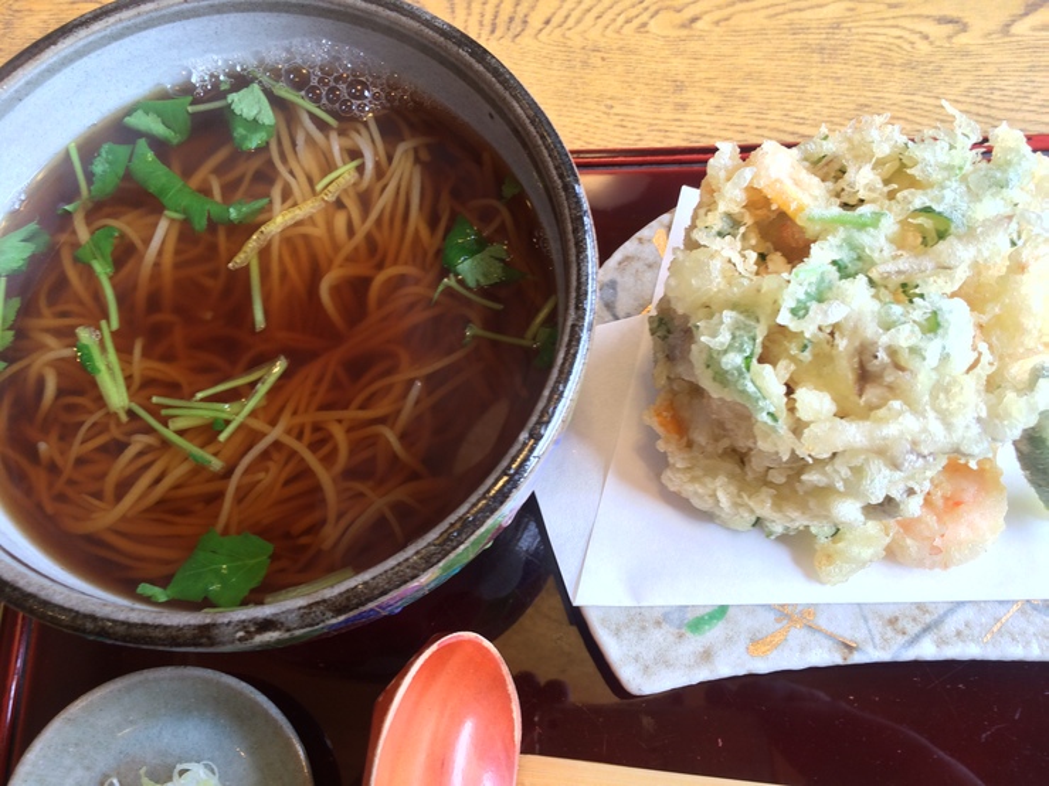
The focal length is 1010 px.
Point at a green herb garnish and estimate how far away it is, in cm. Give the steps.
Location: (186, 194)
Endpoints: (129, 163), (244, 223)
Size in the image = √((244 − 129)² + (223 − 163)²) = 130 px
Real size ≈ 3.8 cm
Distance = focal length × real size / size in the image = 1010 × 3.8 / 130 = 29.5 cm
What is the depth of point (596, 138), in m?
0.345
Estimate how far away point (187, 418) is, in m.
0.273
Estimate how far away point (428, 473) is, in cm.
26.9
